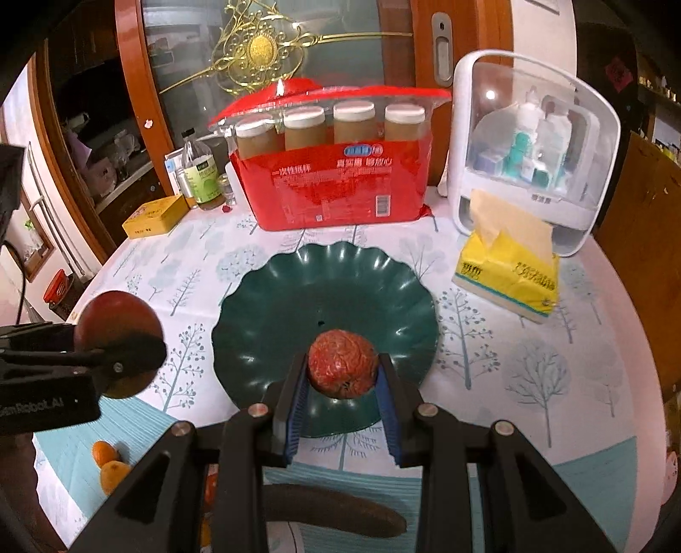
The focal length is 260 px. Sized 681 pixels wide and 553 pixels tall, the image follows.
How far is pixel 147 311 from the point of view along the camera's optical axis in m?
0.120

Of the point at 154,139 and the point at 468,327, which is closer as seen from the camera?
the point at 468,327

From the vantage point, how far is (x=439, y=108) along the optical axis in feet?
1.206

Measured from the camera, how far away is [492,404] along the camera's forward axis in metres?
0.207

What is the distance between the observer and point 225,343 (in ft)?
0.868

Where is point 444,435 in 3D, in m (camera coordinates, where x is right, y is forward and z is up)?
(0.029, 0.061, -0.040)

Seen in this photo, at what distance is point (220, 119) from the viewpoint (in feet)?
0.890

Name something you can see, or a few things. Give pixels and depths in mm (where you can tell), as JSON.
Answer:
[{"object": "yellow tissue pack", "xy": [507, 272], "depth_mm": 250}, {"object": "dark banana", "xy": [332, 508], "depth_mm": 144}, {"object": "white storage box", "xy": [532, 149], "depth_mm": 264}, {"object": "apple", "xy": [115, 323]}, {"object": "yellow box", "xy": [155, 217], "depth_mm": 460}, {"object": "wrinkled red fruit", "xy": [343, 364], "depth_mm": 103}]

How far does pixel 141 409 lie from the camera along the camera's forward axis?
0.747 ft

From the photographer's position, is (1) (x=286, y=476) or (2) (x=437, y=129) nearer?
(1) (x=286, y=476)

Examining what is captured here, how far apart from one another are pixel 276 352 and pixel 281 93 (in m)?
0.331

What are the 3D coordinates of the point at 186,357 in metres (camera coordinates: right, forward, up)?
(-0.193, 0.275, -0.081)

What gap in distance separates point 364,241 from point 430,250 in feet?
0.323

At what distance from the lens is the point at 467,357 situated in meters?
0.245

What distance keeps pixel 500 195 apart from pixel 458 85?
0.522 ft

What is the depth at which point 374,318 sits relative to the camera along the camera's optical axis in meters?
0.285

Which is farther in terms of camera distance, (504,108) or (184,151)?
(184,151)

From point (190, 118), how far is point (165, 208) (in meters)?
0.238
